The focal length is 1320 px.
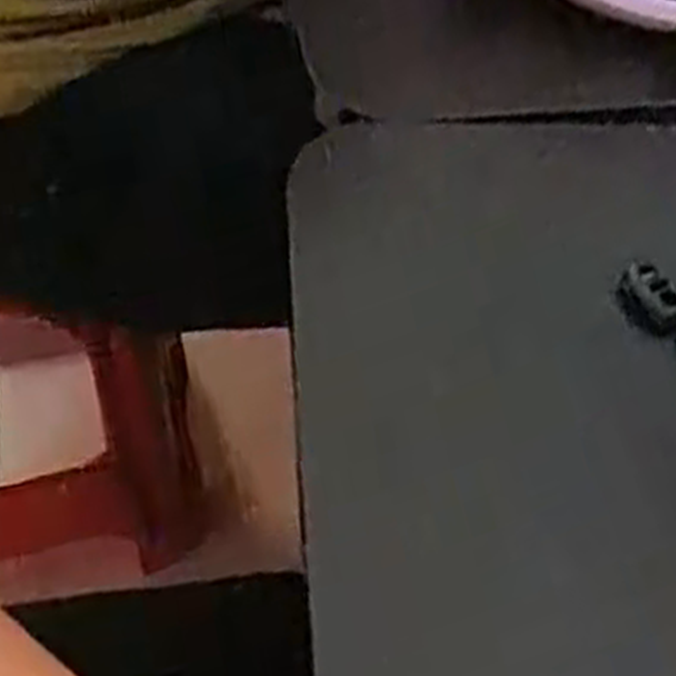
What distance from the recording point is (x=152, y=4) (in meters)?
0.612

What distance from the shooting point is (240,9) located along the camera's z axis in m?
0.629

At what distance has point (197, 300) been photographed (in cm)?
79.7

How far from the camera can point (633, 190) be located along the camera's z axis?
45.3cm

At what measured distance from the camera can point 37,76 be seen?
602 millimetres

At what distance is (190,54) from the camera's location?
63.5cm

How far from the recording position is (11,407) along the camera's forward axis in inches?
48.15

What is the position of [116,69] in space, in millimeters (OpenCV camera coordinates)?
(-105, -127, 620)

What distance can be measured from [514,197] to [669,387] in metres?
0.089

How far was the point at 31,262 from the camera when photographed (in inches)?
28.56

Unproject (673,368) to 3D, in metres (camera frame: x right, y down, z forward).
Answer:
(0.100, 0.009, 0.397)

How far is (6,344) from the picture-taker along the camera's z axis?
3.607 ft

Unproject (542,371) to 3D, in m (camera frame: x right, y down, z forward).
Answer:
(0.063, 0.010, 0.410)
